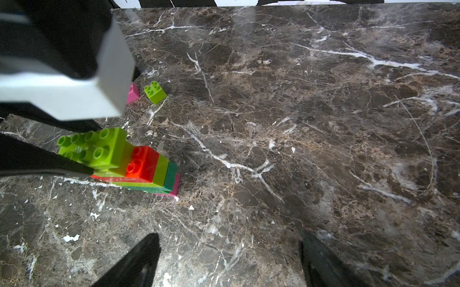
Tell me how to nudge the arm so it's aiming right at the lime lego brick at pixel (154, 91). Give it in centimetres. left 15.0 centimeters and up 3.9 centimeters
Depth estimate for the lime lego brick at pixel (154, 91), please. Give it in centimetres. roughly 32.1 centimeters
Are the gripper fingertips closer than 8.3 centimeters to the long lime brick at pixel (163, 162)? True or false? false
